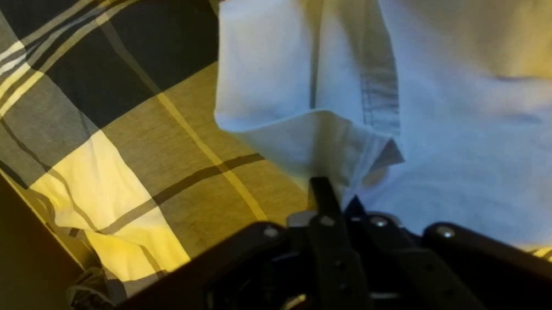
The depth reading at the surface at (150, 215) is 14 inches.
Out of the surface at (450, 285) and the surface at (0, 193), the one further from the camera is the surface at (0, 193).
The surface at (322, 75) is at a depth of 7 inches.
